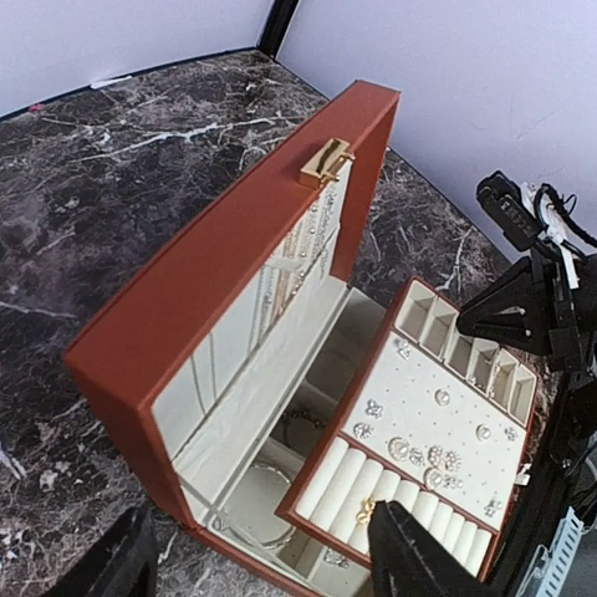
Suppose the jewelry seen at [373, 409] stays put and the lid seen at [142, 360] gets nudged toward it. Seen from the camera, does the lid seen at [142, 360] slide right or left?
right
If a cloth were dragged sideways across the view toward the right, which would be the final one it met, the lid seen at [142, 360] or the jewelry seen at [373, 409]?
the jewelry
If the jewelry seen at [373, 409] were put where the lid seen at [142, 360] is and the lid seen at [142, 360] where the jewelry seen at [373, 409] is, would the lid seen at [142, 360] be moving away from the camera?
yes
